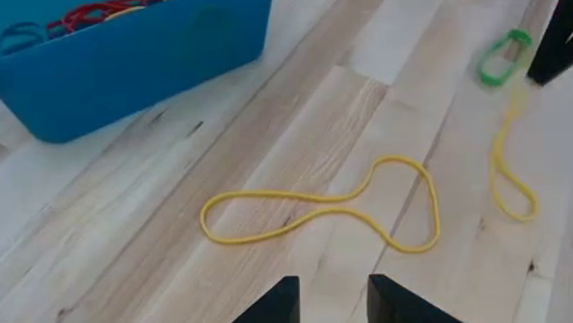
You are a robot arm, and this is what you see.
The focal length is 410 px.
The distance between the lens and the teal bin seen at <81, 79> is 0.222 metres.
The lateral correction needed for the teal bin seen at <81, 79> is to the left.
